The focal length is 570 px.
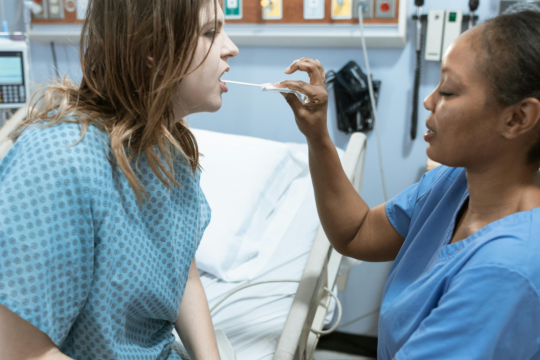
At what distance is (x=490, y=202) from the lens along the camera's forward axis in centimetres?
95

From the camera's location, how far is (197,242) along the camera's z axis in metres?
1.11

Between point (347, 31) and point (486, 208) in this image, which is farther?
point (347, 31)

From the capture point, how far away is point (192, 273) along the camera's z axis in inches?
48.7

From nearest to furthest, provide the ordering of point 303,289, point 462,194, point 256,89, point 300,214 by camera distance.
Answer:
point 462,194, point 303,289, point 300,214, point 256,89

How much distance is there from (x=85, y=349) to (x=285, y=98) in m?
0.60

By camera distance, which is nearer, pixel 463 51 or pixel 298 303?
pixel 463 51

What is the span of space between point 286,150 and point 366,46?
0.51 m

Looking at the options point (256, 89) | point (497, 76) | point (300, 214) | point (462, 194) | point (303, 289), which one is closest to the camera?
point (497, 76)

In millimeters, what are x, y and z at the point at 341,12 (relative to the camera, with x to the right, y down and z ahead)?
(264, -614, 2132)

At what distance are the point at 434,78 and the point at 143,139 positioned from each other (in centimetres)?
154

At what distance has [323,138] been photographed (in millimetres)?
1247

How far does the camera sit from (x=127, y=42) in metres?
0.91

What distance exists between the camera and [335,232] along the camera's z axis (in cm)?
131

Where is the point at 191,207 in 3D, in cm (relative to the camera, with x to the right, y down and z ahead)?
(-15, 5, 107)

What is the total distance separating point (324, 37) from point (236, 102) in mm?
478

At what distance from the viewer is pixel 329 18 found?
2.15 metres

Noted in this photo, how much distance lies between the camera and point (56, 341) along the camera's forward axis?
0.80m

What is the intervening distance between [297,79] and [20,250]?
186 cm

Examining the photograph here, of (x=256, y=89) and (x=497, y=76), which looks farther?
(x=256, y=89)

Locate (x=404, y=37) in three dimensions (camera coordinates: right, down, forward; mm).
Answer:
(497, -524, 2131)

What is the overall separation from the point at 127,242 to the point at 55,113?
236 mm

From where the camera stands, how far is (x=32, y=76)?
2.67m
